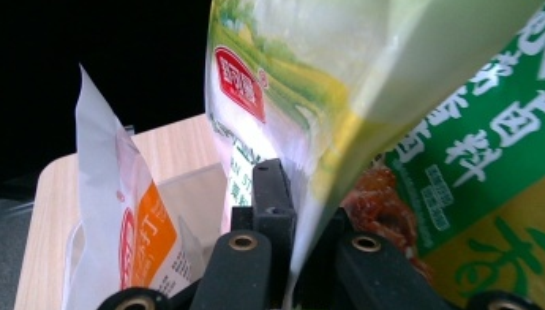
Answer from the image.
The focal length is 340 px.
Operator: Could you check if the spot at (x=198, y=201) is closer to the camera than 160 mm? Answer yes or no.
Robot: No.
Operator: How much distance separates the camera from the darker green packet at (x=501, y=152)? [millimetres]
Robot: Estimated at 160 mm.
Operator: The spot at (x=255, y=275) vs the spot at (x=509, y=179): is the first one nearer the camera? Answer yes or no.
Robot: Yes.
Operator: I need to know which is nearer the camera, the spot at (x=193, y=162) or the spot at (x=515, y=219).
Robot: The spot at (x=515, y=219) is closest.
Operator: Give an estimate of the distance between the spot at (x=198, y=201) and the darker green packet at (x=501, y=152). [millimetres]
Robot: Straight line: 193 mm.
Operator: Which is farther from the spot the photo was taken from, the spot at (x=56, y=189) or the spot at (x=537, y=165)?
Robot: The spot at (x=56, y=189) is deeper.
